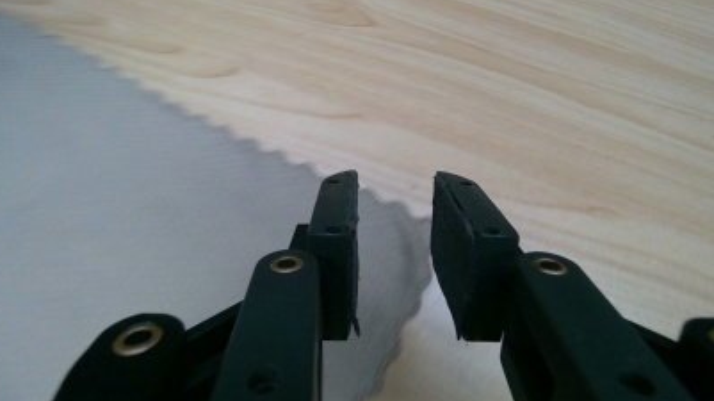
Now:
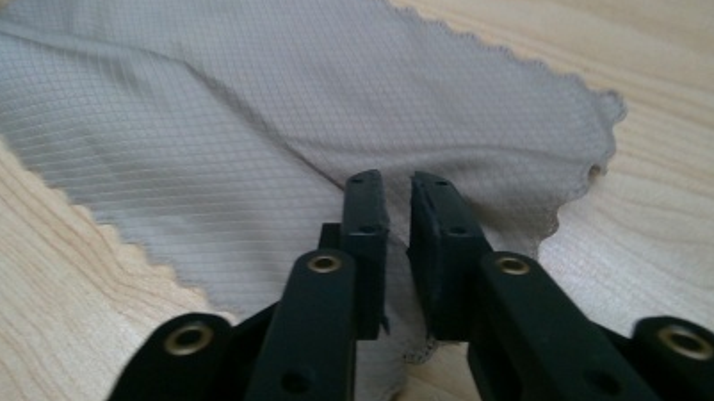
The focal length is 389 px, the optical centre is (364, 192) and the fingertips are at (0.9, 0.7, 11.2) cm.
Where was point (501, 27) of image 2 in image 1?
[339, 149]
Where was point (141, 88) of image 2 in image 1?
out of view
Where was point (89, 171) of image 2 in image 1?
out of view
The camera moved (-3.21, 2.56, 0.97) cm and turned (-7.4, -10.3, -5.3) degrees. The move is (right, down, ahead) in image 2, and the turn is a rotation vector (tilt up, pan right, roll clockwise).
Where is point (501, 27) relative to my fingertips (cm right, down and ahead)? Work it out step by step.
In image 1: (339, 149)
Lens distortion: small
Without the rotation = (339, 149) rotated by (7.4, 10.3, 5.3) degrees = (416, 98)
Parallax in x = 416 - 501 = -85 px
Pixels from centre = 416 - 364 = 52 px
Depth = (focal length × move right - pixels from centre × move ahead) / parallax = (389 × (-3.21) - 52 × 0.97) / (-85) = (-1248.69 - 50.44) / (-85) = -1299.13 / (-85) = 15.3 cm
Right of the camera = (x - centre x) × depth / focal length = (501 - 364) × 15.3 / 389 = 5.4 cm
Down from the camera = (y - centre y) × depth / focal length = (27 - 192) × 15.3 / 389 = -6.5 cm
Offset = (right, down, depth) - fingertips = (5.4, -6.5, 15.3) - (0.9, 0.7, 11.2) = (4.5, -7.2, 4.1) cm
Between the fingers? no
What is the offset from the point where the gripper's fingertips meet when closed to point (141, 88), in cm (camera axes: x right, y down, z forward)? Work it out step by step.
In image 1: out of view, so can't triangulate
Estimated depth ≈ 13.8 cm
Right of the camera = (x - centre x) × depth / focal length = (141 - 364) × 13.8 / 389 = -7.9 cm
Down from the camera = (y - centre y) × depth / focal length = (88 - 192) × 13.8 / 389 = -3.7 cm
Offset = (right, down, depth) - fingertips = (-7.9, -3.7, 13.8) - (0.9, 0.7, 11.2) = (-8.8, -4.4, 2.6) cm
Between the fingers? no
